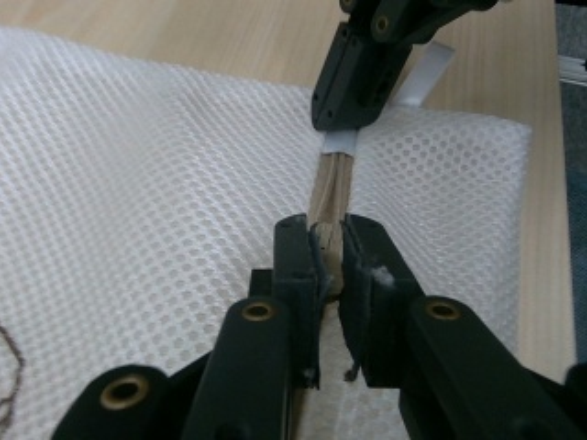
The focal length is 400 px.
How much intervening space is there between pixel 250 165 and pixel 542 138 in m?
0.129

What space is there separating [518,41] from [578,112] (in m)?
1.110

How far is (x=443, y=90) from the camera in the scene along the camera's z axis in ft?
0.600

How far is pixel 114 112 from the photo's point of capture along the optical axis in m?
0.165

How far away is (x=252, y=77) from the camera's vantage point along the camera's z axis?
0.596 ft

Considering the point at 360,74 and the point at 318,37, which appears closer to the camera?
the point at 360,74

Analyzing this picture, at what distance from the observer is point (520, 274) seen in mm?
140

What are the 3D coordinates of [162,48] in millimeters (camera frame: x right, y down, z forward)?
(-62, -82, 187)

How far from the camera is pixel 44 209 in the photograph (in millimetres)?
145

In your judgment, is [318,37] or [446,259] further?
[318,37]

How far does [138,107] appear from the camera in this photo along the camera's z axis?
16.7 cm

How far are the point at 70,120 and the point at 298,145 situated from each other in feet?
0.311

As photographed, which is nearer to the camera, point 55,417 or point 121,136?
point 55,417

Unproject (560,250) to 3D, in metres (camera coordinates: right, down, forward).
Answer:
(0.100, 0.011, 0.149)

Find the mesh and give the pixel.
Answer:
[90, 184]

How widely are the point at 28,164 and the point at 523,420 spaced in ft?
0.570

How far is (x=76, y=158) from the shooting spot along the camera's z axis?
155mm

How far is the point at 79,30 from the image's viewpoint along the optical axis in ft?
0.626
